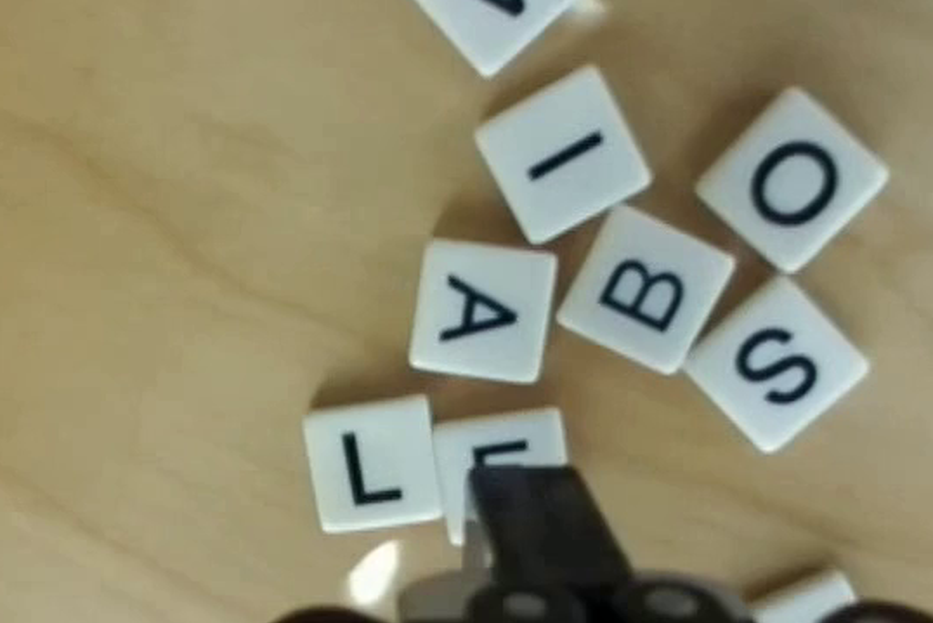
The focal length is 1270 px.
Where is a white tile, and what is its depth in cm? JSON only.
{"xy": [800, 176], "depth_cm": 17.2}
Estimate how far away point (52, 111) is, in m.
0.18
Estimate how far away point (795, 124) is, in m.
0.17
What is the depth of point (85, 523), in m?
0.20
